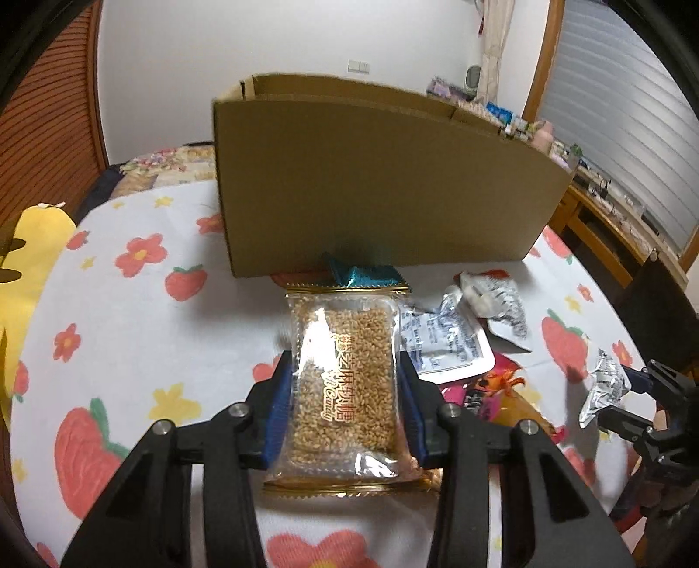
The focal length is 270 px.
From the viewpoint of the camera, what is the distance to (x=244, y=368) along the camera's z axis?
0.138m

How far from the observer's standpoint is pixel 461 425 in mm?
68

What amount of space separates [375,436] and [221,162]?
14.6 centimetres

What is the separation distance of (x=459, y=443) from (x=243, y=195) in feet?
0.485

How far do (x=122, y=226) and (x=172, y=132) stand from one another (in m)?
1.856

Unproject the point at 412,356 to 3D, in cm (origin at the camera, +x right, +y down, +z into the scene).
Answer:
(3.8, 3.9, 15.1)

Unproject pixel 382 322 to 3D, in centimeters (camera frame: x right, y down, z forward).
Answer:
(1.7, 1.5, 12.5)

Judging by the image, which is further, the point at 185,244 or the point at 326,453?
the point at 185,244

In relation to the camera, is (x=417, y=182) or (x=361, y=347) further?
(x=417, y=182)

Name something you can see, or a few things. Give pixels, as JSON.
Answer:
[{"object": "shuttered window", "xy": [621, 109]}]

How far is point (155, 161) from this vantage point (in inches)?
31.87

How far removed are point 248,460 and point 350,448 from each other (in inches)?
1.77

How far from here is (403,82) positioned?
1618 mm

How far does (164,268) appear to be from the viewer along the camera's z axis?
0.573 ft

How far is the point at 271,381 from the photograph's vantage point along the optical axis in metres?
0.095

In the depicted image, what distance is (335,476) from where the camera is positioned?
8.6 cm

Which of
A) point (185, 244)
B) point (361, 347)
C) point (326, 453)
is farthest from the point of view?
point (185, 244)

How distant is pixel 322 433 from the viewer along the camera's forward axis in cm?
9.7
